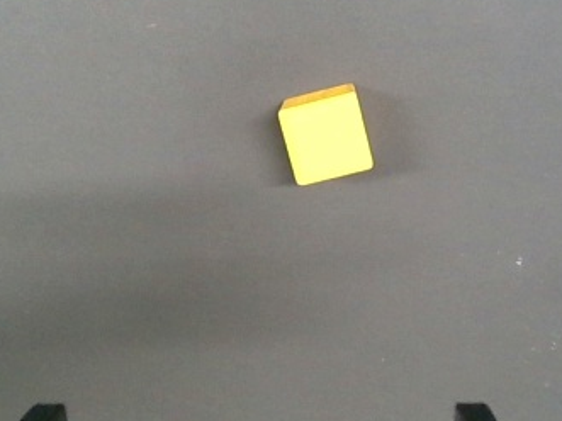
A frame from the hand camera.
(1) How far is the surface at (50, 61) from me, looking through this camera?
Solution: Around 45.6 cm.
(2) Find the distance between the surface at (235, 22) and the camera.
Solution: Around 44.0 cm.
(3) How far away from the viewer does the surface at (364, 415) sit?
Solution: Around 52.0 cm.
